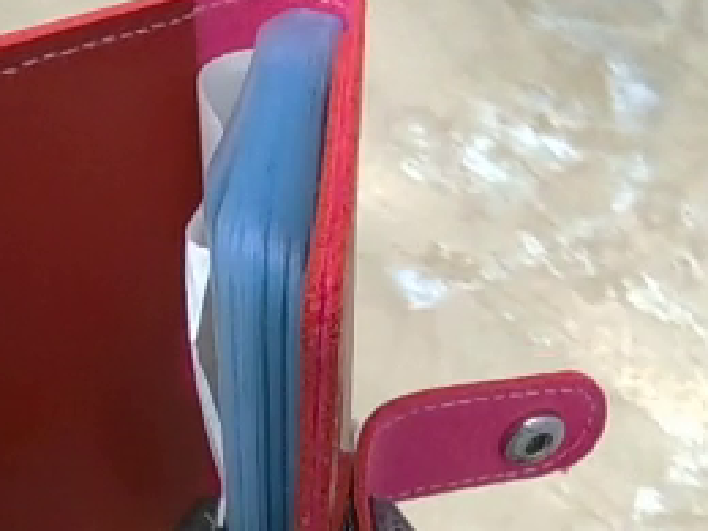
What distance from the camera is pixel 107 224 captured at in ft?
0.489

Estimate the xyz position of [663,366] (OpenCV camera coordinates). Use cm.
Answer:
(10.7, 3.5, 37.5)

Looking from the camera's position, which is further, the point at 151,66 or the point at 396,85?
the point at 396,85

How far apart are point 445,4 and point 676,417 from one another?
17.3 centimetres

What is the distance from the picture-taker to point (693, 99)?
15.32 inches

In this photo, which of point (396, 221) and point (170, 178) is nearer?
point (170, 178)

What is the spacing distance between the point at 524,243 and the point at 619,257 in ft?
0.110

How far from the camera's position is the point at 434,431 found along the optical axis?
0.181 metres

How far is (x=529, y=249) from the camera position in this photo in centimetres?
39.1

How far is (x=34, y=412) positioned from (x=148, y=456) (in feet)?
0.090

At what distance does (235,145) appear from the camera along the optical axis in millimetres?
117

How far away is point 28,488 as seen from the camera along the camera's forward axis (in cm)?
14.9

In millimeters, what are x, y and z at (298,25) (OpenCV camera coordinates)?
(-7, -30, 141)

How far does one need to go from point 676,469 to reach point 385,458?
8.71 inches

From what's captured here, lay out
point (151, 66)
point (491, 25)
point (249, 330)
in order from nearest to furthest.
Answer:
point (249, 330) → point (151, 66) → point (491, 25)

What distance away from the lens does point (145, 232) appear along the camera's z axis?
15.5 cm

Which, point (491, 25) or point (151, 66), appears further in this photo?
point (491, 25)

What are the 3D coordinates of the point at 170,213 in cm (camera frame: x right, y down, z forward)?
(-2.7, -0.7, 15.7)

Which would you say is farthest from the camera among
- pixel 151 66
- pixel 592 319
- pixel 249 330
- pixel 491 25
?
pixel 491 25

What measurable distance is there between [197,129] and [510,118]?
25.9 centimetres

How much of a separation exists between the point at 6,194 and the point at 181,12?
0.116 feet

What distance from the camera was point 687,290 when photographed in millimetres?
378

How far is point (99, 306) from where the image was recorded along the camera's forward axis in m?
0.152
